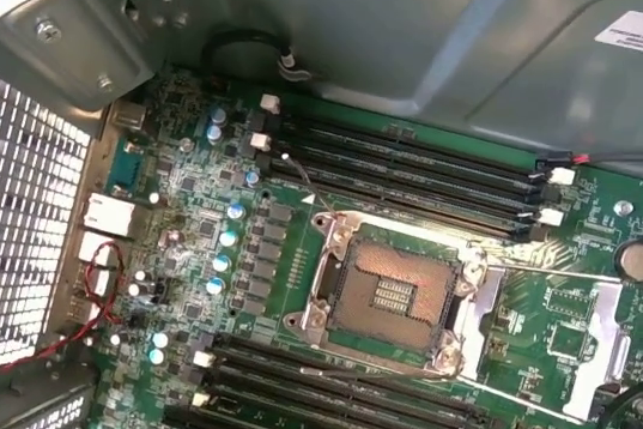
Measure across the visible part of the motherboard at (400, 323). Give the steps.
True size ≈ 25.5 cm
Edges: (70, 307), (632, 335)
Size in the image = √((632 - 70)² + (335 - 307)²) = 563 px
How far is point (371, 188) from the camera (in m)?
0.251
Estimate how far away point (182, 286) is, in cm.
26.2
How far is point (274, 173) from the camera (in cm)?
25.2
